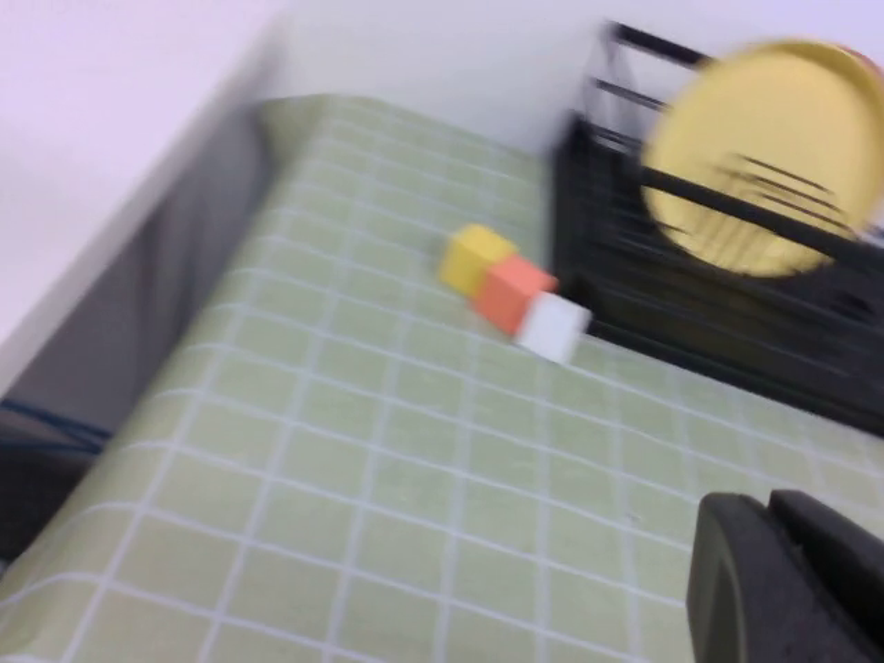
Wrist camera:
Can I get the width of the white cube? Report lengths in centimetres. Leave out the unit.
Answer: 3.8
